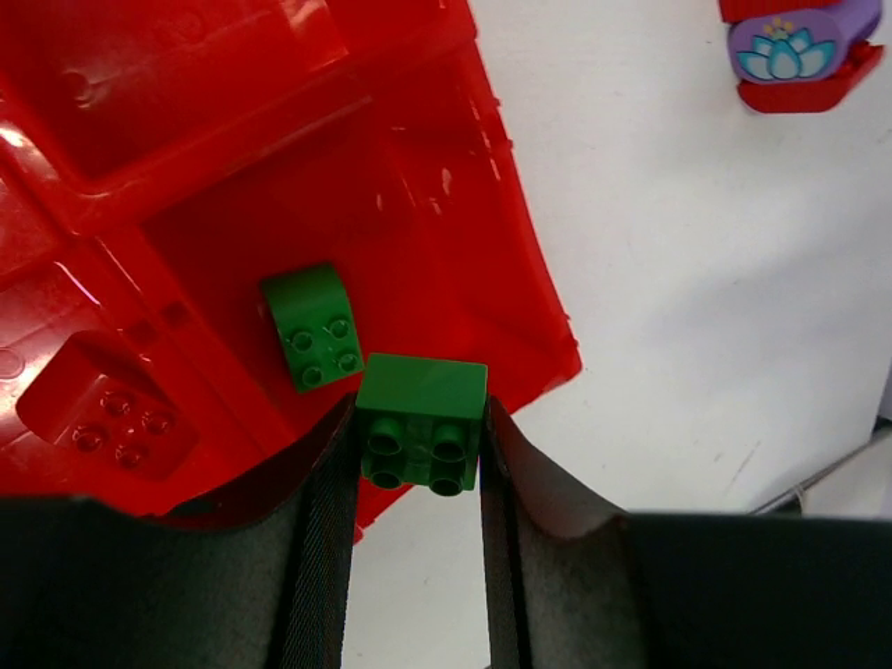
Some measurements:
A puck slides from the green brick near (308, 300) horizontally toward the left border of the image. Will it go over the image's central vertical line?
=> no
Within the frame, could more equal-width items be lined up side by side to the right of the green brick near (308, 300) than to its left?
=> yes
